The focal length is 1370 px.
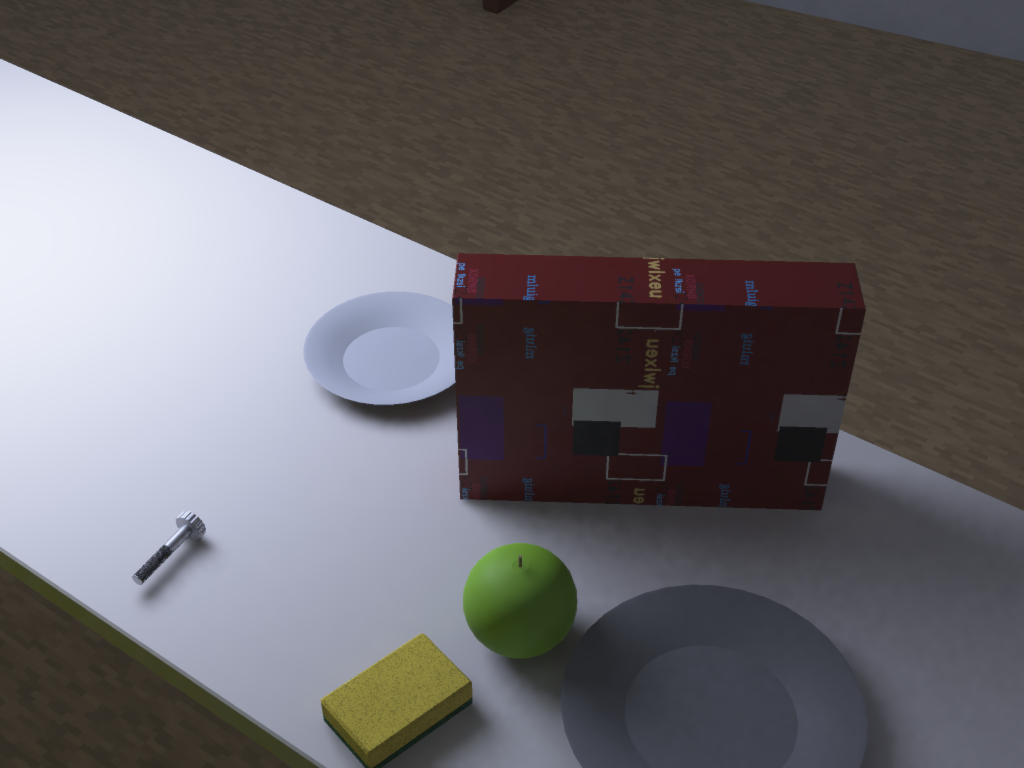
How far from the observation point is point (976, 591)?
40.63 inches

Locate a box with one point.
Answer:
(651, 378)

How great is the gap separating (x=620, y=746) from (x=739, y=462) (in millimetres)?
251

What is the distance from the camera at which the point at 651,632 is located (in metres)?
0.991

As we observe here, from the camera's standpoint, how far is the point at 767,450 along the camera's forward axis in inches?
41.32

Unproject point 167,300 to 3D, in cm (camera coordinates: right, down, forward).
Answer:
(-32.6, -7.9, 129.2)

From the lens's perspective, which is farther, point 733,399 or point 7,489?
point 7,489

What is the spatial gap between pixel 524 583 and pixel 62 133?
2.834 feet

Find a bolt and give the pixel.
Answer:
(185,531)

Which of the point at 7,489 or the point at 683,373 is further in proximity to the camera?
the point at 7,489

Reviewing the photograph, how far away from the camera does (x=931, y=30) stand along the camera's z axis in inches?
128.07

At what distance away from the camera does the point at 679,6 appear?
3403 mm

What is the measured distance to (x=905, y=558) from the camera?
3.465 feet

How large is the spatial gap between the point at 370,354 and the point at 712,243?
1.556 metres

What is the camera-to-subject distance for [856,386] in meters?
2.367

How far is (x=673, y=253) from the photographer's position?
2.650 metres

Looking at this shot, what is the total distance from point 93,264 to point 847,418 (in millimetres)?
1389

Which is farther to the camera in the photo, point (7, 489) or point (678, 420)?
point (7, 489)

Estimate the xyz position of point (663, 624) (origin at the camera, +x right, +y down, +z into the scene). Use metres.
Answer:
(0.110, 0.175, 0.996)
